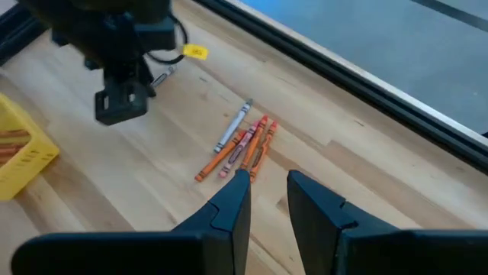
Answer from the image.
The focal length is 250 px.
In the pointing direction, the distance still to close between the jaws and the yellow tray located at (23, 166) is 18.7 centimeters.
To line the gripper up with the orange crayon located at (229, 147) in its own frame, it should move 3.6 centimeters left and 7.2 centimeters down.
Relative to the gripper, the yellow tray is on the left.
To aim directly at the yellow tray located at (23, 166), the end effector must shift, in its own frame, down.
